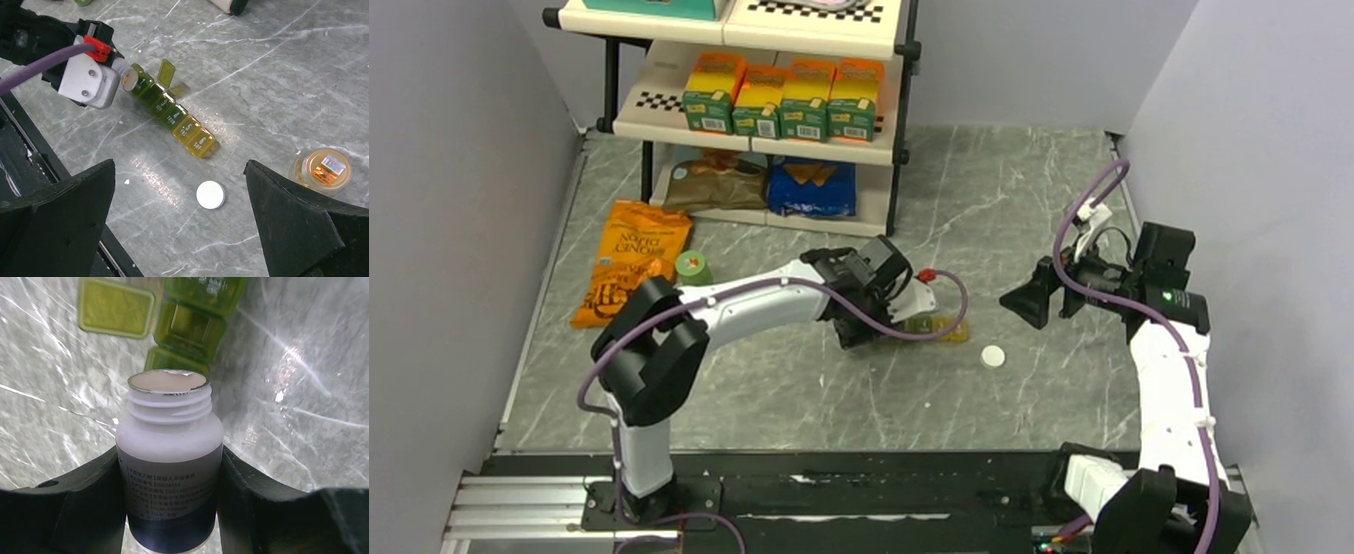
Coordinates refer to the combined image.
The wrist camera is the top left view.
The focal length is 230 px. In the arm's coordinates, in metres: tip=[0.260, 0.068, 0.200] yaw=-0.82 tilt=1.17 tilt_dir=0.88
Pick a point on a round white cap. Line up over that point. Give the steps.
Round white cap: at (210, 195)
Spot straight below the gripper: (225, 184)
Gap right in the picture ≈ -0.020 m
Gap up in the picture ≈ -0.014 m
Picture right, in the arm's axes = (cos(yaw), sin(yaw)) = (cos(-0.82), sin(-0.82)) = (0.682, -0.731)
Picture up, in the arm's axes = (-sin(yaw), cos(yaw)) = (0.731, 0.682)
Move = gap right * picture right + gap up * picture up = -0.020 * (0.682, -0.731) + (-0.014) * (0.731, 0.682) = (-0.024, 0.005) m
Target = tip + move = (0.260, 0.068) + (-0.024, 0.005) = (0.236, 0.073) m
Distance to move = sqrt((-0.024)^2 + 0.005^2) = 0.025 m
Lined up before the move (within 0.02 m)? 0.025 >= 0.02, so no
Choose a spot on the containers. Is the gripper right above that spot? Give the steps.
Containers: at (171, 116)
Spot straight below the gripper: (225, 184)
Gap right in the picture ≈ -0.075 m
Gap up in the picture ≈ 0.101 m
Picture right, in the arm's axes = (cos(yaw), sin(yaw)) = (cos(-0.82), sin(-0.82)) = (0.682, -0.731)
Picture up, in the arm's axes = (-sin(yaw), cos(yaw)) = (0.731, 0.682)
Move = gap right * picture right + gap up * picture up = -0.075 * (0.682, -0.731) + 0.101 * (0.731, 0.682) = (0.023, 0.124) m
Target = tip + move = (0.260, 0.068) + (0.023, 0.124) = (0.283, 0.192) m
Distance to move = sqrt(0.023^2 + 0.124^2) = 0.126 m
Lined up (within 0.02 m)? 0.126 >= 0.02, so no
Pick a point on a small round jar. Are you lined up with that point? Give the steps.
Small round jar: at (327, 169)
Spot straight below the gripper: (225, 184)
Gap right in the picture ≈ 0.109 m
Gap up in the picture ≈ 0.006 m
Picture right, in the arm's axes = (cos(yaw), sin(yaw)) = (cos(-0.82), sin(-0.82)) = (0.682, -0.731)
Picture up, in the arm's axes = (-sin(yaw), cos(yaw)) = (0.731, 0.682)
Move = gap right * picture right + gap up * picture up = 0.109 * (0.682, -0.731) + 0.006 * (0.731, 0.682) = (0.079, -0.076) m
Target = tip + move = (0.260, 0.068) + (0.079, -0.076) = (0.339, -0.008) m
Distance to move = sqrt(0.079^2 + (-0.076)^2) = 0.110 m
Lined up (within 0.02 m)? 0.110 >= 0.02, so no
